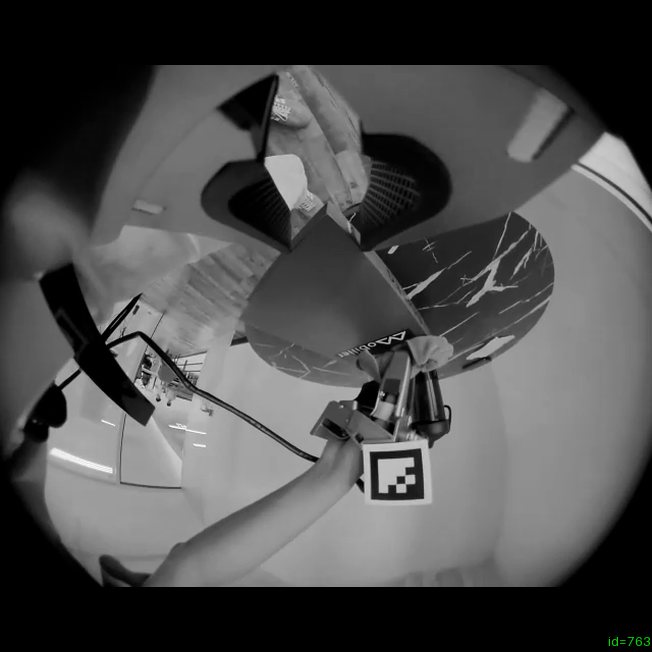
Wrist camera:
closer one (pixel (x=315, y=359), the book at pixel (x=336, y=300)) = The book at pixel (x=336, y=300).
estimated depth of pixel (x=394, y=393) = 0.17 metres.
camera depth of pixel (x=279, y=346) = 0.34 metres.
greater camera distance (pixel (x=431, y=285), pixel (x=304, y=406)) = Pixel (x=304, y=406).
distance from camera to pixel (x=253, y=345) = 0.35 metres.
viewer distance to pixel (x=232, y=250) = 0.87 metres.
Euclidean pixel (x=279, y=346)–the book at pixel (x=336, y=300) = 0.25 metres.
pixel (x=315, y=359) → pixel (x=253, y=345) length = 0.16 metres.
